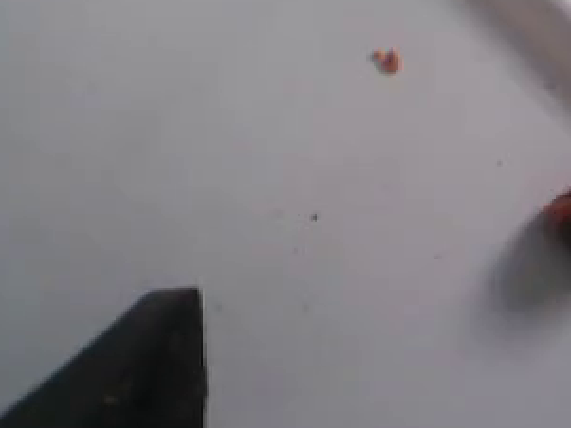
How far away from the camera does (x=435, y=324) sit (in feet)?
0.723

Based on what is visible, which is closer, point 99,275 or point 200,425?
point 200,425

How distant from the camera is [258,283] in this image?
8.43 inches

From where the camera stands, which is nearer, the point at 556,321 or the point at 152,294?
the point at 152,294

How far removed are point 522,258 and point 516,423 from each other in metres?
0.039

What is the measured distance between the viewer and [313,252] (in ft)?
0.710

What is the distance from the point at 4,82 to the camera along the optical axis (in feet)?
0.677

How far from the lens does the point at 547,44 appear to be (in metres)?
0.228

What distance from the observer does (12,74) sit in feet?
0.678

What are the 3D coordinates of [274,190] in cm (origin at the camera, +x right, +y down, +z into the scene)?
(-0.3, -0.5, 21.5)

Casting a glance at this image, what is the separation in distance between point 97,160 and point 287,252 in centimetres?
4.6

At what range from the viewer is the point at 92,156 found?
20.9 centimetres

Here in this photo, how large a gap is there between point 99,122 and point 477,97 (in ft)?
0.291

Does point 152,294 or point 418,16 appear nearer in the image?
point 152,294

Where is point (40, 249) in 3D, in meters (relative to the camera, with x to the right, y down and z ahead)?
(-0.051, 0.007, 0.207)

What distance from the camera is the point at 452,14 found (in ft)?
0.737

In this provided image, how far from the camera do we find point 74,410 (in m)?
0.091

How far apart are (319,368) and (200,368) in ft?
0.326

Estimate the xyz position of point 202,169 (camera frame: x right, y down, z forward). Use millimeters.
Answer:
(-19, -10, 213)

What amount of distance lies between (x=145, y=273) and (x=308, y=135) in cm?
4.7

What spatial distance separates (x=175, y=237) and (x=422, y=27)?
0.077m
